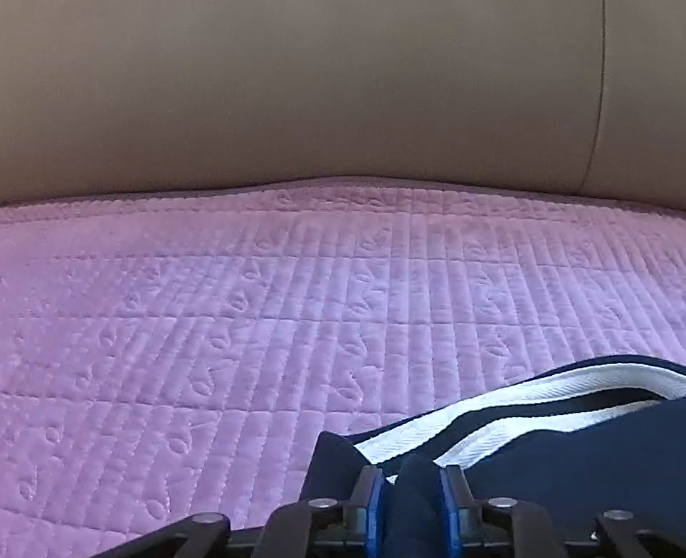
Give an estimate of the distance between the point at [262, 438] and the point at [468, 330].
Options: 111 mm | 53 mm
111 mm

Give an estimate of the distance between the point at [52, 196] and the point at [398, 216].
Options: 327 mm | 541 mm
327 mm

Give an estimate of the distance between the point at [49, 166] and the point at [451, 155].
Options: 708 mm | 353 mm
353 mm

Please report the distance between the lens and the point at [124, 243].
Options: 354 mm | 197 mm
354 mm

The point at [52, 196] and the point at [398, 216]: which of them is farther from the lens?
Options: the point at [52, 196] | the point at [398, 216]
the point at [52, 196]

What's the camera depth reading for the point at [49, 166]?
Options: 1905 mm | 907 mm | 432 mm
432 mm

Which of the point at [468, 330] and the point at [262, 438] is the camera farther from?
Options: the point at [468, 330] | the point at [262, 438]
the point at [468, 330]

